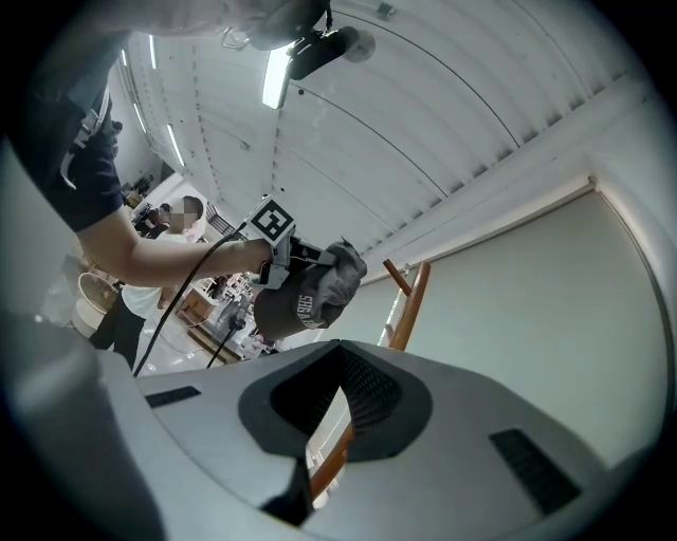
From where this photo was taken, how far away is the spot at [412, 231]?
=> 1.63 metres
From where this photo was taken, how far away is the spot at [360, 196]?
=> 1.82 metres
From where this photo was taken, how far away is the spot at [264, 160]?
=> 2.01 metres
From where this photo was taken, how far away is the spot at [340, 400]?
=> 1.29 metres
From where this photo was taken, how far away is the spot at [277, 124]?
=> 1.44 metres
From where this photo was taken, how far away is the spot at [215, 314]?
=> 3.63 metres
